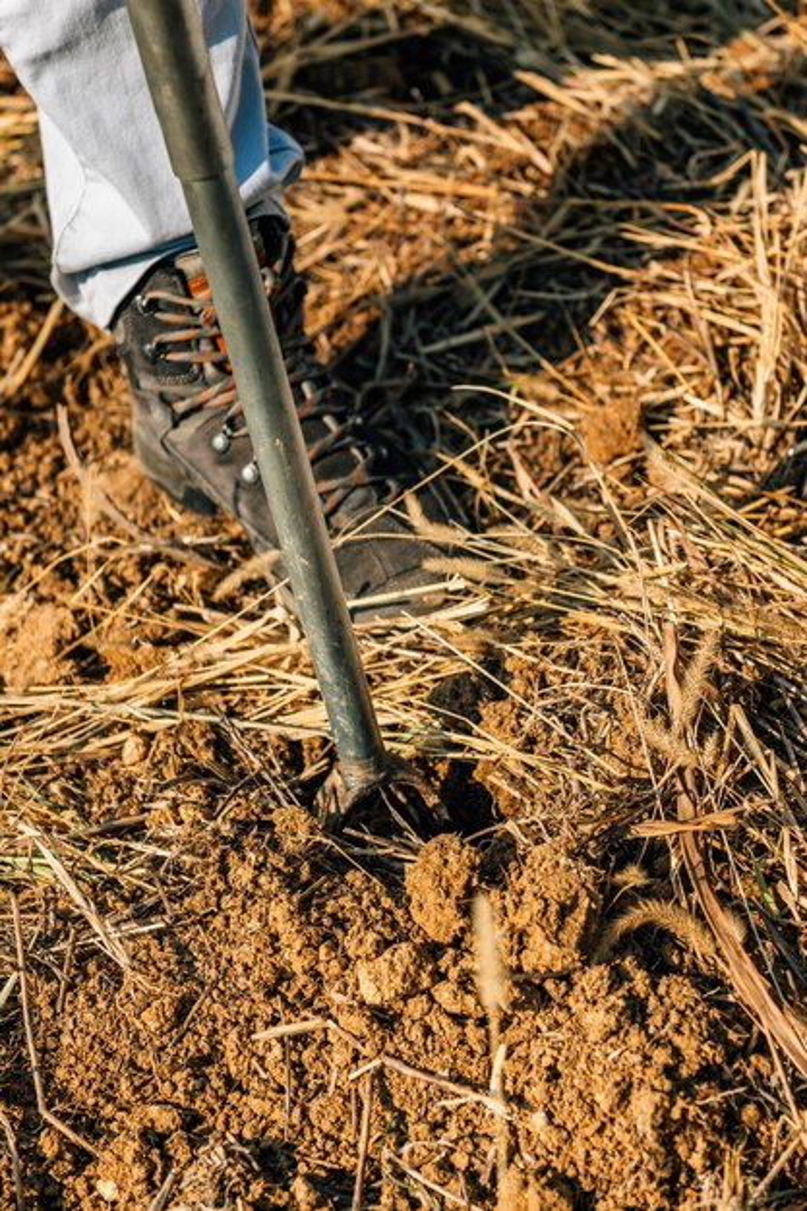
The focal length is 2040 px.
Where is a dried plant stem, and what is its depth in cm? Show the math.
Location: (33, 1045)
Opposite edges: (12, 892), (91, 1155)
Span in the image = √((91 - 12)² + (1155 - 892)²) = 275 px
Actual span ≈ 14.6 cm
Distance from the camera = focal length · actual span / span in the image = 2040 · 14.6 / 275 = 108.3 cm
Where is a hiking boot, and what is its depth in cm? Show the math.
Location: (221, 440)
Opposite edges: (140, 285), (422, 606)
Span in the image = √((422 - 140)² + (606 - 285)²) = 427 px
Actual span ≈ 27.9 cm
Distance from the camera = focal length · actual span / span in the image = 2040 · 27.9 / 427 = 133.3 cm
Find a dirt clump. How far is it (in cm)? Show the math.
Location: (548, 912)
Opposite edges: (540, 974), (556, 846)
Span in the image = √((556 - 540)² + (974 - 846)²) = 129 px
Actual span ≈ 6.8 cm
Distance from the camera = focal length · actual span / span in the image = 2040 · 6.8 / 129 = 107.5 cm
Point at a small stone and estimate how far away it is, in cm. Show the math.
Location: (393, 974)
Opposite edges: (358, 989), (430, 960)
Span in the image = √((430 - 358)² + (989 - 960)²) = 78 px
Actual span ≈ 4.1 cm
Distance from the camera = focal length · actual span / span in the image = 2040 · 4.1 / 78 = 107.2 cm
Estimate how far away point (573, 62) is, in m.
1.703
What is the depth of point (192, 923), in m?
1.142
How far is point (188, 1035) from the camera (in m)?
1.102
